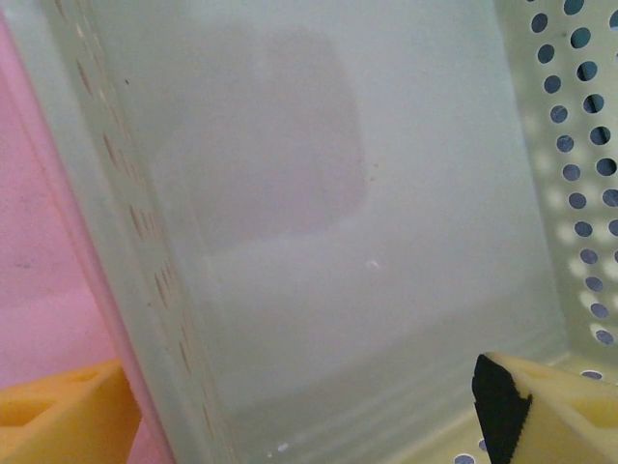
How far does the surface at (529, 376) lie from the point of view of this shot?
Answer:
7.6 cm.
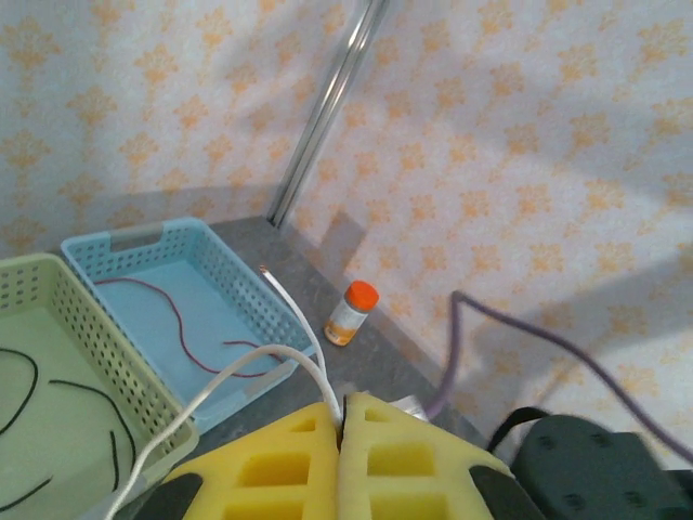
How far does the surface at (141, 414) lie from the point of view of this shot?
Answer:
46.2 cm.
